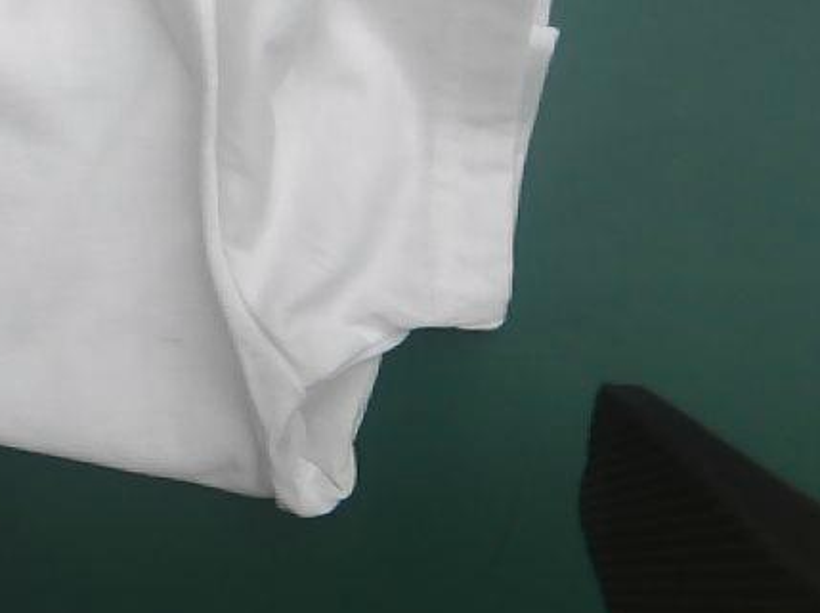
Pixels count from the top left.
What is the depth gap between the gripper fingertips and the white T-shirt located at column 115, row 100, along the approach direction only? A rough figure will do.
~151 millimetres
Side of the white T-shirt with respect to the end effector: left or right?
Left
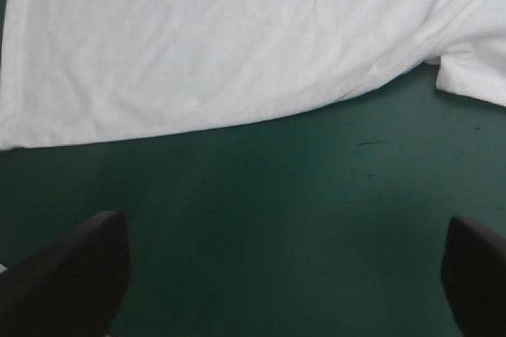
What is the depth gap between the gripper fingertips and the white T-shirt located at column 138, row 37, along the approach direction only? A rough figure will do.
~313 millimetres
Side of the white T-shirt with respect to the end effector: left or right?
Left
